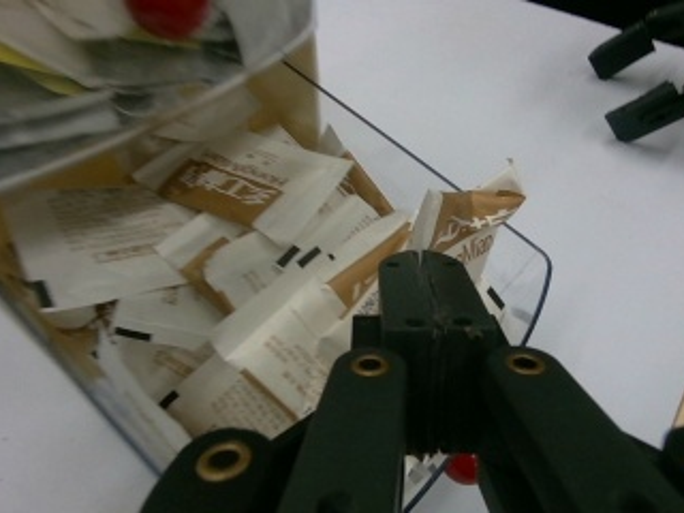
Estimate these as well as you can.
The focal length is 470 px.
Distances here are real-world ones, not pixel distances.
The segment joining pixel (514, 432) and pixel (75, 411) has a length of 18.1 cm.
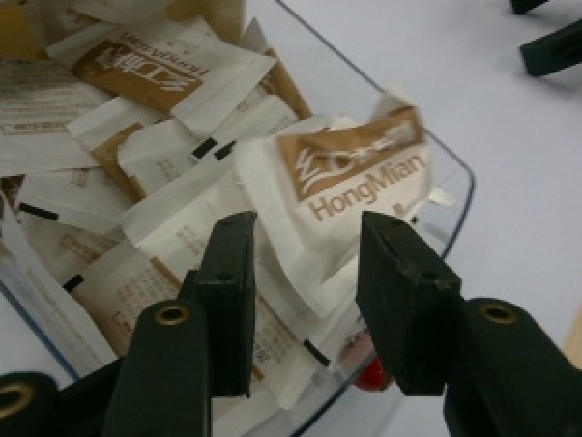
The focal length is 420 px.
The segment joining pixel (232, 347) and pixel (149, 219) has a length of 5.0 cm.
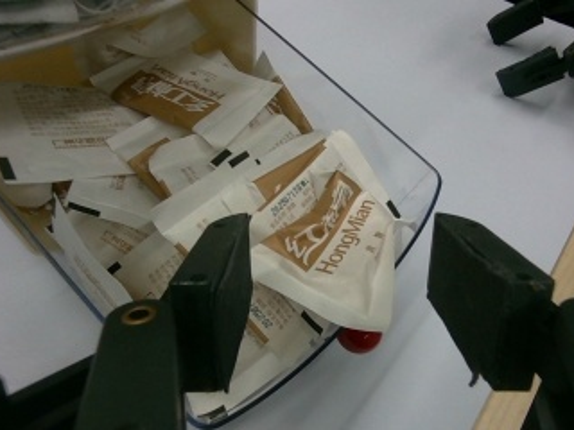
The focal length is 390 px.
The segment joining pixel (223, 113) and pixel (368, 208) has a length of 7.2 cm.
